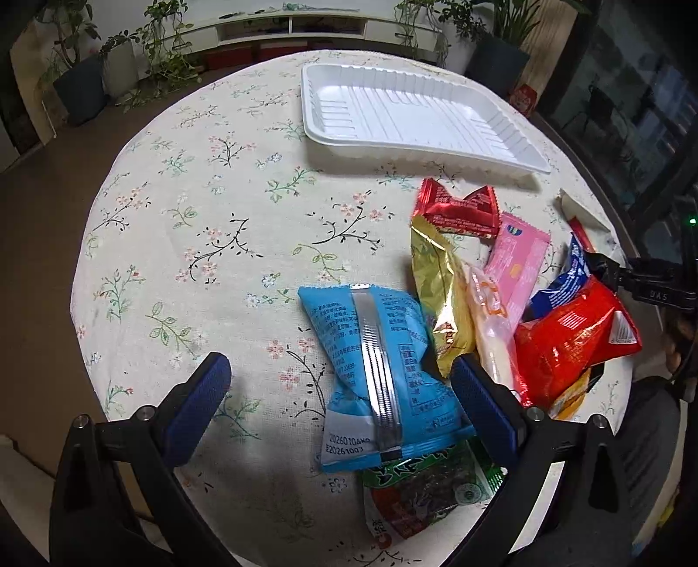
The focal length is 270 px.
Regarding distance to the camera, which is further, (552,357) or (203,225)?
(203,225)

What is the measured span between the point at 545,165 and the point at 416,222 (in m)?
0.237

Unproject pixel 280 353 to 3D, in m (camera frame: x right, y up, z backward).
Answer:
(-0.034, -0.042, -0.148)

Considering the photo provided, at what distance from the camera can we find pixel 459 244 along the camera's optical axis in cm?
18.7

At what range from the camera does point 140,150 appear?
220 mm

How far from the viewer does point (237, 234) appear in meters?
0.181

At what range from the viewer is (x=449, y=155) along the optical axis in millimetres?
210

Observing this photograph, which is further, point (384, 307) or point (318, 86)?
point (318, 86)

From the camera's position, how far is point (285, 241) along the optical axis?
0.182 m

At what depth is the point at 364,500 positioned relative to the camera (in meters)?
0.107

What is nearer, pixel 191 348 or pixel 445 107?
pixel 191 348

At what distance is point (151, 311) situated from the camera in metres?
0.147

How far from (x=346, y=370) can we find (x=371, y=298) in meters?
0.039

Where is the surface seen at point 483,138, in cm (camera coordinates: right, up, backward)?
(18.3, 18.2, -27.7)

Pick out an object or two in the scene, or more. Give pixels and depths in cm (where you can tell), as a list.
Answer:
- green packet (428, 489): 9.8 cm
- light blue snack bag (371, 371): 10.9 cm
- white tray (415, 118): 27.1 cm
- gold packet (441, 288): 13.2 cm
- red bag (572, 340)

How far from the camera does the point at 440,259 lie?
0.137m

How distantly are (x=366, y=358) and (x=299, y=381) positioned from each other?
5.1 cm
